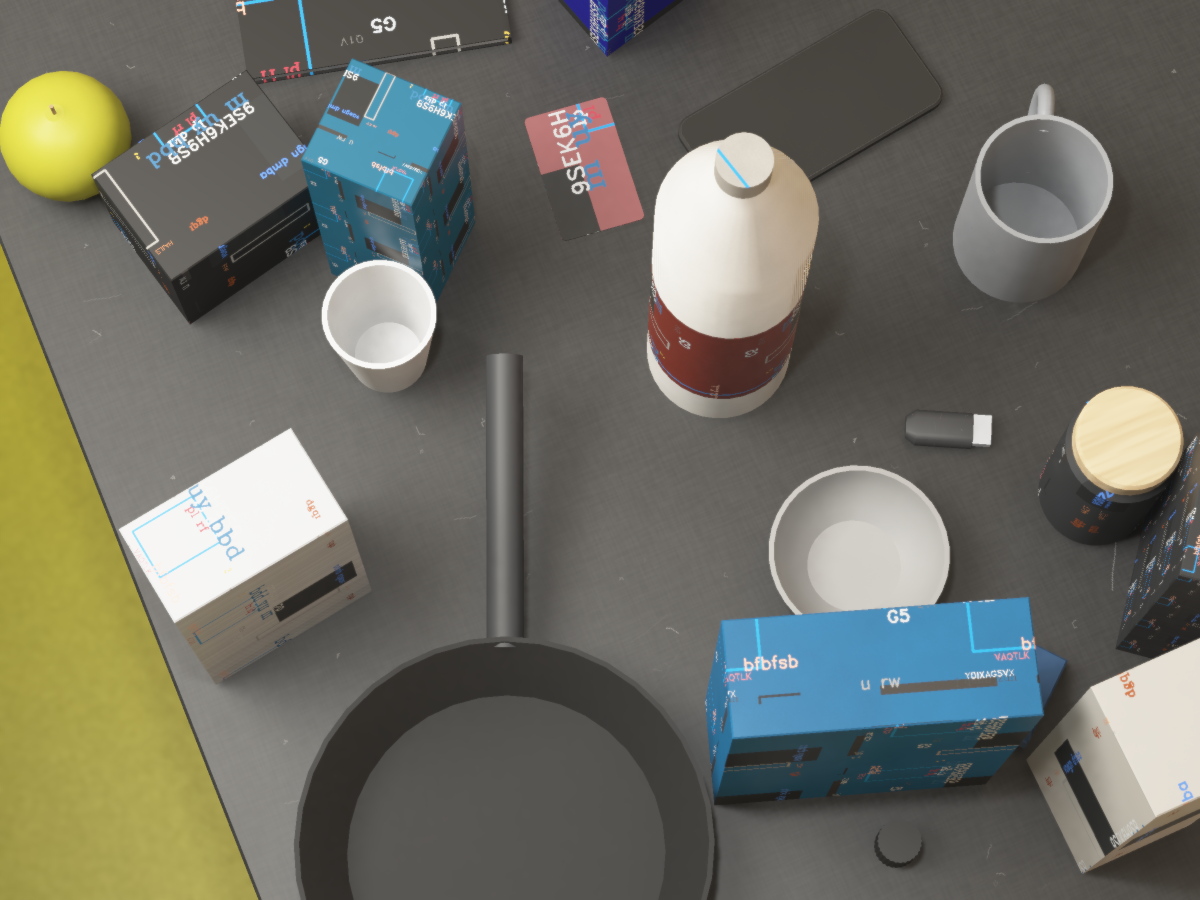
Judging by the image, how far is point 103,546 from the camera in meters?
2.610

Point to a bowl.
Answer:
(858, 543)

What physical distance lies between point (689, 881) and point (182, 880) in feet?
3.403

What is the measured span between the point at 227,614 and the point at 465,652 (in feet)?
0.510

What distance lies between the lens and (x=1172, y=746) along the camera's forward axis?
1.418 metres

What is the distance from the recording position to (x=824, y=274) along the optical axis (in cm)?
172.5

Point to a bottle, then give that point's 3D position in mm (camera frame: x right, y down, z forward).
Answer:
(728, 274), at (68, -93, 1467)

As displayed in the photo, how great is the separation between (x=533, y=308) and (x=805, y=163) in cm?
19.4

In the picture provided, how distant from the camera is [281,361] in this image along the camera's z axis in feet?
5.605

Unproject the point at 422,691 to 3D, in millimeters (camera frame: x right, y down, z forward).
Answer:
(-104, 142, 1628)

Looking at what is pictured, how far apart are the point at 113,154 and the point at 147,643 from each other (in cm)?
97.1

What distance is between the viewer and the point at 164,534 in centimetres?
150.1

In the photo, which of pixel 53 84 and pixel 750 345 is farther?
pixel 53 84

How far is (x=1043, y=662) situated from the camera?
1640mm

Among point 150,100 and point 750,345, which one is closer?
point 750,345

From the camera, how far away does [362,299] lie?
5.494ft

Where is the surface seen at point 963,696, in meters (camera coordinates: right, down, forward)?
(0.187, 0.127, 1.425)

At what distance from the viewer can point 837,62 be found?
175.6 cm
